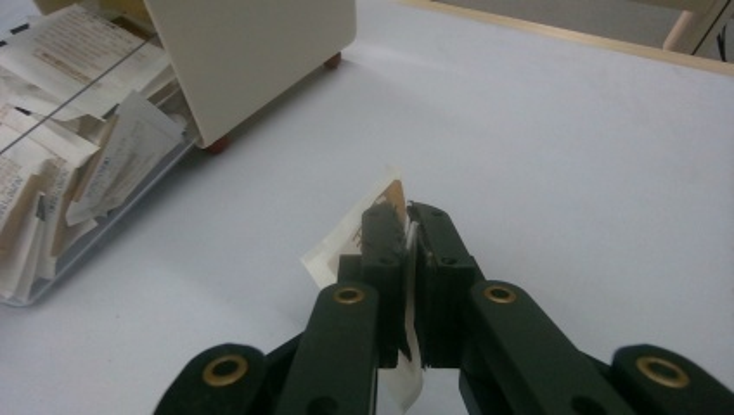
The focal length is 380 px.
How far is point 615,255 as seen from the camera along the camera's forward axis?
185mm

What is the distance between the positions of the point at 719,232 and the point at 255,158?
0.258 m

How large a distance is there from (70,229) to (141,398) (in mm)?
83

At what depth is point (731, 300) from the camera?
0.557ft

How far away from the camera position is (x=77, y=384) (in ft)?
0.485

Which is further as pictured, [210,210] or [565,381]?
[210,210]

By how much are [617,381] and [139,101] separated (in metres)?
0.196

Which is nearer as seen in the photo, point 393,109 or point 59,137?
point 59,137

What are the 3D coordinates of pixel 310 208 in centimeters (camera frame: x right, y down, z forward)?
(-3.0, 0.1, 20.5)

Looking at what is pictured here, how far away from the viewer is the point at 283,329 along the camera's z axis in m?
0.161

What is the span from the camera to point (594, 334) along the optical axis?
15.9 cm

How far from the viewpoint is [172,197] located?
0.210 meters

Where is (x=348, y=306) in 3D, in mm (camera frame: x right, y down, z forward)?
(-3, 18, 68)

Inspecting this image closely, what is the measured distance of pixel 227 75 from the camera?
204mm

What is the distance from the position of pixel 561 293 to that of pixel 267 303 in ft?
0.440

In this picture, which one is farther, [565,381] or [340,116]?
[340,116]

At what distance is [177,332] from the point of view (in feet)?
0.527
